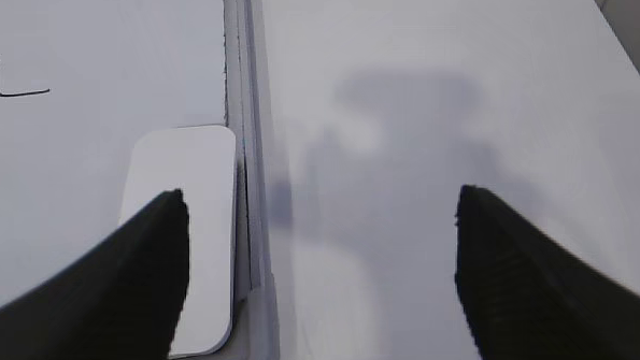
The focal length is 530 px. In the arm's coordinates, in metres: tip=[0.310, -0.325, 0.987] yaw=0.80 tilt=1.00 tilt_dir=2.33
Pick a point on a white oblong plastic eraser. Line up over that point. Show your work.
White oblong plastic eraser: pixel (209, 247)
Where the gripper would land: (292, 356)
Error right in the picture: about -0.045 m
Error up in the picture: about 0.044 m
Picture right, in the arm's axes = (cos(yaw), sin(yaw)) = (cos(0.80), sin(0.80)) = (0.697, 0.717)
Picture up, in the arm's axes = (-sin(yaw), cos(yaw)) = (-0.717, 0.697)
Move = error right * picture right + error up * picture up = -0.045 * (0.697, 0.717) + 0.044 * (-0.717, 0.697) = (-0.063, -0.002) m
Goal = tip + move = (0.310, -0.325) + (-0.063, -0.002) = (0.247, -0.327) m
Distance to move = sqrt((-0.063)^2 + (-0.002)^2) = 0.063 m
Already lined up (within 0.02 m)? 0.063 >= 0.02, so no
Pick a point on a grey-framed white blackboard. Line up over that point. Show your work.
Grey-framed white blackboard: pixel (240, 46)
Where the gripper would land: (292, 356)
Error right in the picture: about -0.043 m
Error up in the picture: about 0.216 m
Picture right, in the arm's axes = (cos(yaw), sin(yaw)) = (cos(0.80), sin(0.80)) = (0.697, 0.717)
Picture up, in the arm's axes = (-sin(yaw), cos(yaw)) = (-0.717, 0.697)
Move = error right * picture right + error up * picture up = -0.043 * (0.697, 0.717) + 0.216 * (-0.717, 0.697) = (-0.185, 0.120) m
Goal = tip + move = (0.310, -0.325) + (-0.185, 0.120) = (0.125, -0.205) m
Distance to move = sqrt((-0.185)^2 + 0.120^2) = 0.221 m
Already lined up (within 0.02 m)? 0.221 >= 0.02, so no
